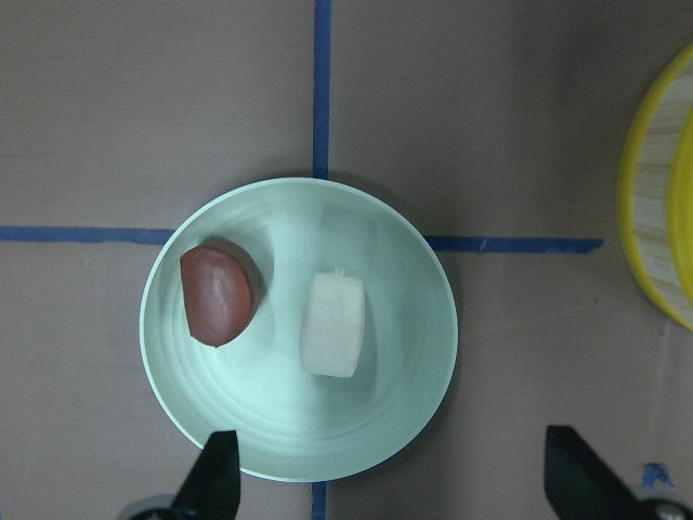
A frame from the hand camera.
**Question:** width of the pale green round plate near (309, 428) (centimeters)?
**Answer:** Best guess: 19.9 cm.

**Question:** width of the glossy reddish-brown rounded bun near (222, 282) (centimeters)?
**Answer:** Best guess: 4.6 cm.

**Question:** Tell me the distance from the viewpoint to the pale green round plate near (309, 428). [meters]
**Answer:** I'd say 0.349 m.

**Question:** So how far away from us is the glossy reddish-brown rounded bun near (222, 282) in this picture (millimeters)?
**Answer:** Close to 295 mm.

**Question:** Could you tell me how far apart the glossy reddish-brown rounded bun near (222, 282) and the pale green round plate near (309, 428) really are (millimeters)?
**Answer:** They're about 126 mm apart.

